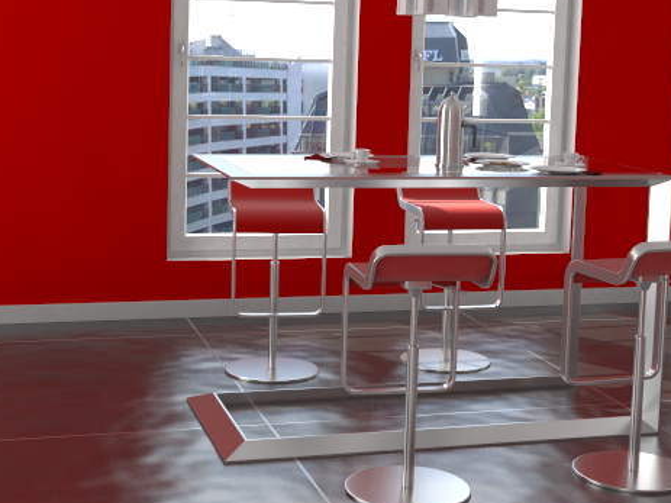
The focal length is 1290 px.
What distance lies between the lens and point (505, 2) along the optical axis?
7.10 m

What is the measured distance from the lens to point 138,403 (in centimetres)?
520

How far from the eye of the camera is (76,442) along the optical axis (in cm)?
469

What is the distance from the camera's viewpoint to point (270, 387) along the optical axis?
216 inches

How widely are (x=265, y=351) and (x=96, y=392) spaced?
1.00m

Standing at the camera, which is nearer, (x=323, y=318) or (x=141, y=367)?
(x=141, y=367)

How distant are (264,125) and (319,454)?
105 inches

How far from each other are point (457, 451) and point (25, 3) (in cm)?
318

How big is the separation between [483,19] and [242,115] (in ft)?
4.79

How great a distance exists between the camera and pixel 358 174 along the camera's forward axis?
4.53 meters

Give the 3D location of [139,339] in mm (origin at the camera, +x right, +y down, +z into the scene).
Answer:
(-942, 423, 6251)

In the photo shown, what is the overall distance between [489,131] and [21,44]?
260 centimetres

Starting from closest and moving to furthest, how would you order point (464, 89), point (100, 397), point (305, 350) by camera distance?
point (100, 397) → point (305, 350) → point (464, 89)

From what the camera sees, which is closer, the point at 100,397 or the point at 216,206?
the point at 100,397

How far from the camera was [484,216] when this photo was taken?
18.8ft

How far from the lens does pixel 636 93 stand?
7.29 m

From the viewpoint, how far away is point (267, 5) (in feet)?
22.1

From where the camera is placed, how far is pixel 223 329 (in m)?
6.51

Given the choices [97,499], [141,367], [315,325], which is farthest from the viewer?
[315,325]

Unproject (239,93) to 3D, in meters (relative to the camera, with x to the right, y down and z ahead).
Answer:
(-0.51, -0.84, 6.78)

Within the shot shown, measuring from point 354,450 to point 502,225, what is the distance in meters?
1.54

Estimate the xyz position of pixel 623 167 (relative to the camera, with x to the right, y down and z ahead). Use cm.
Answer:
(115, -34, 510)

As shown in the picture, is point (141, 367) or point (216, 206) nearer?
point (141, 367)
